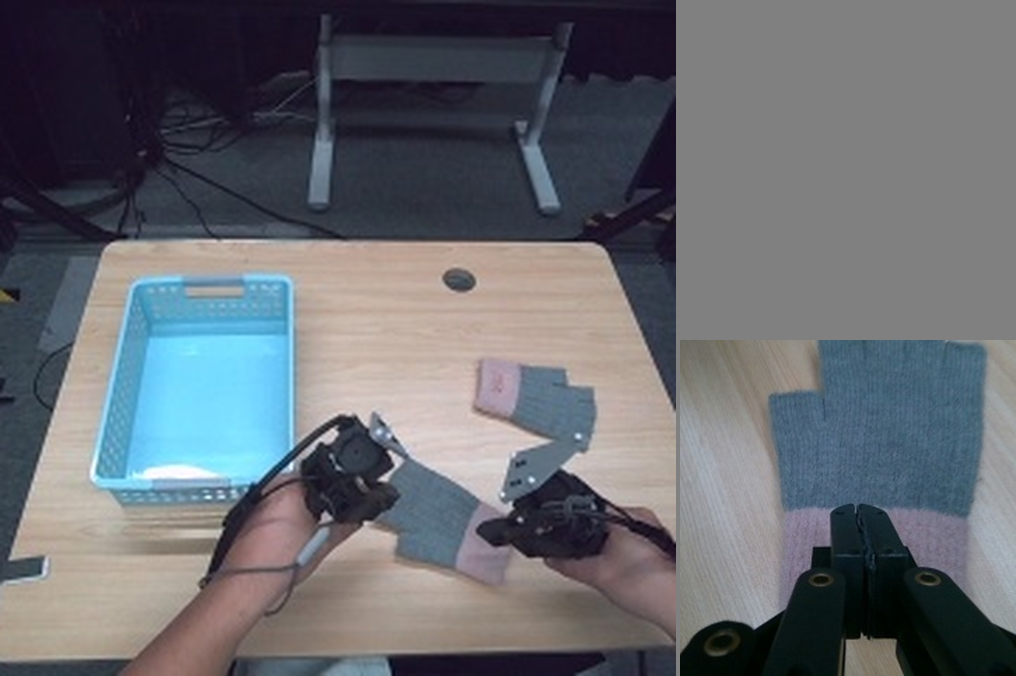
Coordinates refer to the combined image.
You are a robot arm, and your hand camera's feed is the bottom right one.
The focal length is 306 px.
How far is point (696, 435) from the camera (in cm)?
16.8
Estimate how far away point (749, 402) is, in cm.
17.1
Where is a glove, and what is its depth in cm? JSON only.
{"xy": [885, 431], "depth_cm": 15.3}
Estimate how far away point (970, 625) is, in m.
0.054
